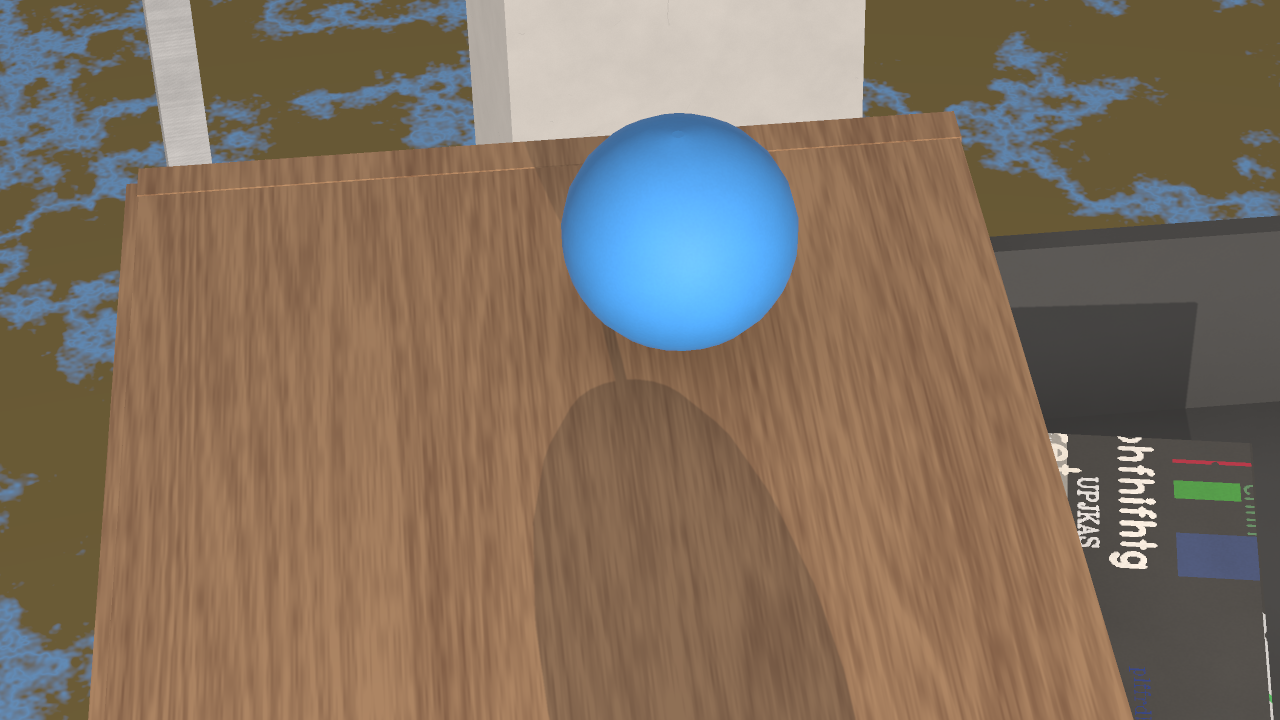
Measured from the camera, is the ball located at (679,232) farther than the surface at (1103,69)? Reply YES or NO.
NO
By how much does the camera's distance to the surface at (105,362) exceed its distance to the surface at (779,314)? In metres, please. A rough figure will do.
Looks like 1.7 m.
Tell me how far into the scene the surface at (861,436) sits, measured from the camera. In metres, please. A rough figure will do.
0.8 m, roughly.
Work out how far the surface at (515,129) is from the camera's viewpoint. In metres, please. A rough figure will do.
The camera is 2.2 m from the surface at (515,129).
What's the distance to the surface at (498,120) from the camera position? In metres, please. A rough figure will do.
Depth: 2.3 m.
What's the camera depth reading for the surface at (538,264)? In metres, please. A rough figure will do.
The camera is 0.9 m from the surface at (538,264).
Q: distance between the surface at (779,314) and the surface at (105,362)? In metres, please. A rough figure will do.
roughly 1.8 m
So how far is the ball located at (679,232) from the surface at (1103,69)? In metres, please. A rough figure will do.
It comes to 2.1 m.
